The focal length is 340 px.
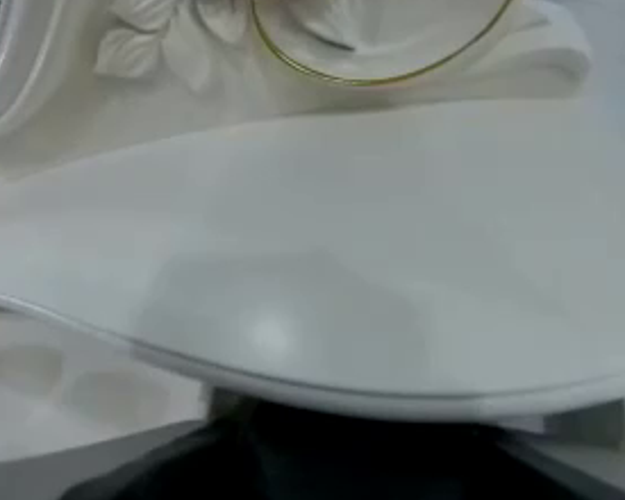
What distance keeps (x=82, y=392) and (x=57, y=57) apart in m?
0.216

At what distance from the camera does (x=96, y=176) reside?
0.213 metres

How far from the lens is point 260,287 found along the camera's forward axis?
4.30 inches

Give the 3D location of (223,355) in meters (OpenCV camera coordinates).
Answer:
(-0.026, 0.030, 0.096)

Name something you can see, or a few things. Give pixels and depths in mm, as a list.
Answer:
- shelf (353, 271): 103 mm

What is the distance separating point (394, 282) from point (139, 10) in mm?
175

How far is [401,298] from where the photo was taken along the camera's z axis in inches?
3.64

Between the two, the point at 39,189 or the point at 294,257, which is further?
the point at 39,189

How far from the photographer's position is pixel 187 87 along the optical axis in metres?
0.176

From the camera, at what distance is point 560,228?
0.092 metres

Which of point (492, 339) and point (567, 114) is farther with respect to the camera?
point (567, 114)

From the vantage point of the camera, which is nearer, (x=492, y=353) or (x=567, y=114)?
(x=492, y=353)

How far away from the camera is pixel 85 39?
0.507 feet

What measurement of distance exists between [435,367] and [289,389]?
45 mm

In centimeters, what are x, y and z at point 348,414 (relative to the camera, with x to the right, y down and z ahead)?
(1.0, 4.9, 9.6)

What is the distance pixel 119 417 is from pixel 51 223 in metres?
0.128

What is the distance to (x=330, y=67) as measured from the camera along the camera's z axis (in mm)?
150

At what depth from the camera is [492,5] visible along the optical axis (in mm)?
109
